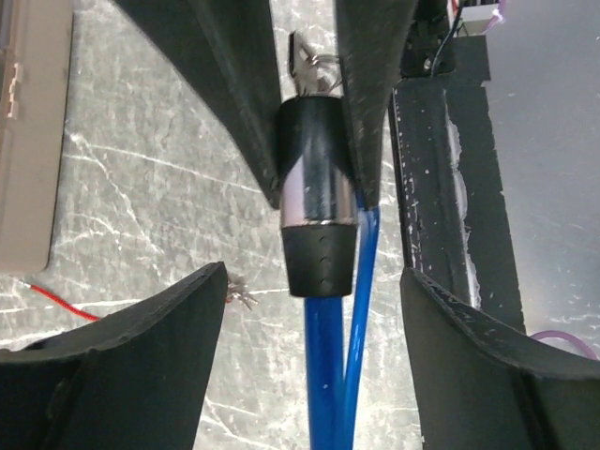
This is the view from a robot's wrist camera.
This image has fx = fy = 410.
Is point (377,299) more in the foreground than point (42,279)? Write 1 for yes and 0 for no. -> 1
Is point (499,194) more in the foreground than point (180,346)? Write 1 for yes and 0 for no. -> 0
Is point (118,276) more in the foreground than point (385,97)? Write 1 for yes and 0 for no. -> 0
